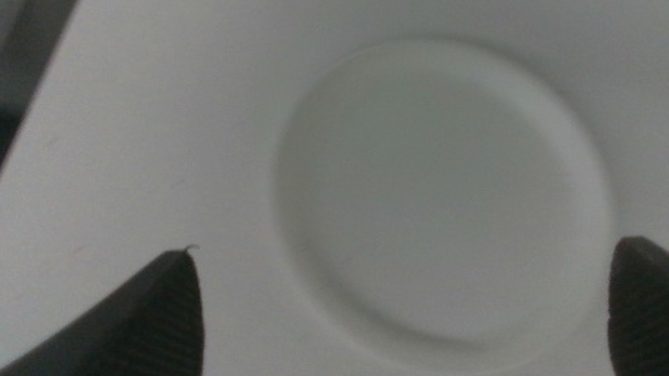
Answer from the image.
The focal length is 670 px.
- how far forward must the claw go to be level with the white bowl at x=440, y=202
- 24.9 centimetres
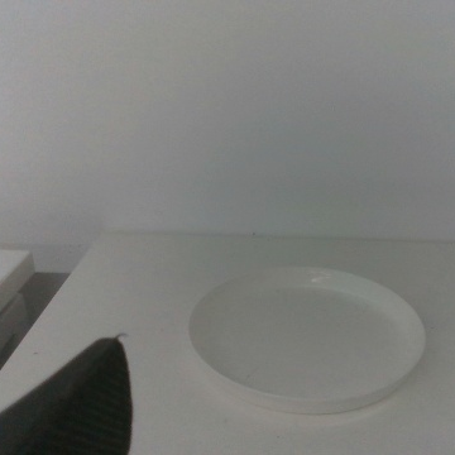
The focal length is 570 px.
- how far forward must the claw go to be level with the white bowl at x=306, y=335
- 31.7 centimetres
